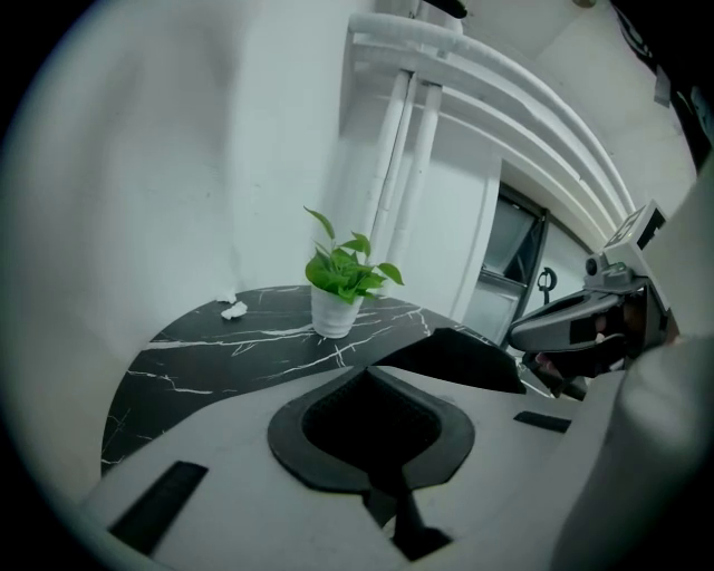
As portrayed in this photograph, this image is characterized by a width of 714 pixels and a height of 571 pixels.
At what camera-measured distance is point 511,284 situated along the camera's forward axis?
138.5cm

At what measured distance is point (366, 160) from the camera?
2.916ft

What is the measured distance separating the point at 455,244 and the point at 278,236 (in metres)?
1.028

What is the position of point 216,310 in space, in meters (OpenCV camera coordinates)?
(-0.300, 0.053, 0.289)

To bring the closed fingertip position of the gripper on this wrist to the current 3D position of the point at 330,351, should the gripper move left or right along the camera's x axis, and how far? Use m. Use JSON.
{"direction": "left", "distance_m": 0.060}

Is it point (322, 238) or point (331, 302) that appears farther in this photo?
point (322, 238)

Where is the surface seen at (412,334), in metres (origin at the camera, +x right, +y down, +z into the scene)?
(0.130, 0.124, 0.408)

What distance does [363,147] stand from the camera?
870mm

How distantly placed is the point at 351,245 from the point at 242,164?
1.072 ft

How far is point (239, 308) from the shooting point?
30.2 cm

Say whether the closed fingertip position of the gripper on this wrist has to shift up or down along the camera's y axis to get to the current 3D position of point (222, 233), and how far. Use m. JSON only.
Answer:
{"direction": "up", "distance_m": 0.169}

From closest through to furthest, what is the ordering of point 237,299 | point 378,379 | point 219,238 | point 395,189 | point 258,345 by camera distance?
point 378,379
point 258,345
point 219,238
point 237,299
point 395,189

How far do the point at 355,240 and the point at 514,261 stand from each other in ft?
7.025

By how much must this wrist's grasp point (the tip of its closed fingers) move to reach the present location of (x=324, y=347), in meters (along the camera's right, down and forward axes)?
(-0.073, 0.057, 0.175)

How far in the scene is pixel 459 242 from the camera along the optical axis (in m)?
1.008

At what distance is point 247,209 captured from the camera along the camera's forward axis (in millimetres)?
367

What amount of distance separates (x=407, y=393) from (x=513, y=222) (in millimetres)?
2071

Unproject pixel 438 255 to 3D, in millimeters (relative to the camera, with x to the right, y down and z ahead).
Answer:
(503, -188, 1024)

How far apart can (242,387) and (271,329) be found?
0.140 m

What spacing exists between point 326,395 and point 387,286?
2.682ft

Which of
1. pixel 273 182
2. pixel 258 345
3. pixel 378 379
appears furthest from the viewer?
pixel 273 182

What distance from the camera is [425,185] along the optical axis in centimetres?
91.0

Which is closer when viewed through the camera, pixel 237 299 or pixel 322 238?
pixel 237 299

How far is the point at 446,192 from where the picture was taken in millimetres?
925

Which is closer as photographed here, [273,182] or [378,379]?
[378,379]

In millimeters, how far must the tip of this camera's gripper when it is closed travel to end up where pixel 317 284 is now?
205

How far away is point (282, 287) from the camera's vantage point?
20.17 inches
